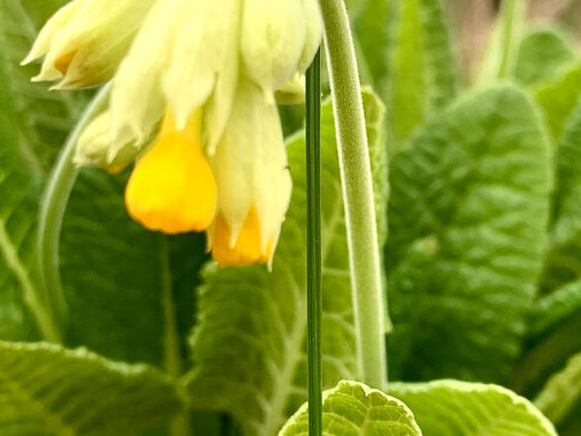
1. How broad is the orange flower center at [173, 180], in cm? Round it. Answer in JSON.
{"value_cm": 1}
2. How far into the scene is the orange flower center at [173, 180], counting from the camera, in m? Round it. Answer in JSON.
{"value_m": 0.17}
